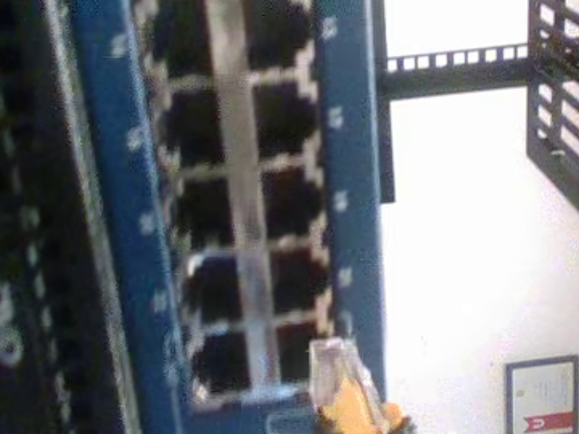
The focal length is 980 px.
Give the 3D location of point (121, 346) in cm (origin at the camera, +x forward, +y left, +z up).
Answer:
(16.2, 2.7, -2.1)

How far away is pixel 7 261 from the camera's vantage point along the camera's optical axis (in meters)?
0.148

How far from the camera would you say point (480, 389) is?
3.951 m

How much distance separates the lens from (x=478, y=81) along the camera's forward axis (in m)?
0.910

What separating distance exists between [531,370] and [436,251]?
76.8 centimetres

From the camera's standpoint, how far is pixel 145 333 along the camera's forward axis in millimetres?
167

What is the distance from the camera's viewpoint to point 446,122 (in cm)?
343.0

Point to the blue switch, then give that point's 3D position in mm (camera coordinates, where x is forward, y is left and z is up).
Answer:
(338,105), at (155, -8, 18)

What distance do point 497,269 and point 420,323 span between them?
36.9cm

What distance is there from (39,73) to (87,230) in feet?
0.079

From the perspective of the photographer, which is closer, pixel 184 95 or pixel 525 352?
pixel 184 95

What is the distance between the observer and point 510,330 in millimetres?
3853

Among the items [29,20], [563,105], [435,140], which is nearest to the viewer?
[29,20]

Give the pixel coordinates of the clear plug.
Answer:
(335, 365)

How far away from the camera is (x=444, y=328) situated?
149.83 inches

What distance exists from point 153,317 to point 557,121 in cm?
43.4

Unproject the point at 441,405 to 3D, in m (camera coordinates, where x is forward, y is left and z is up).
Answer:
(3.983, -0.624, -0.779)

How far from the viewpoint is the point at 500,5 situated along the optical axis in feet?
8.909

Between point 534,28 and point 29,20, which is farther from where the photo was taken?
point 534,28
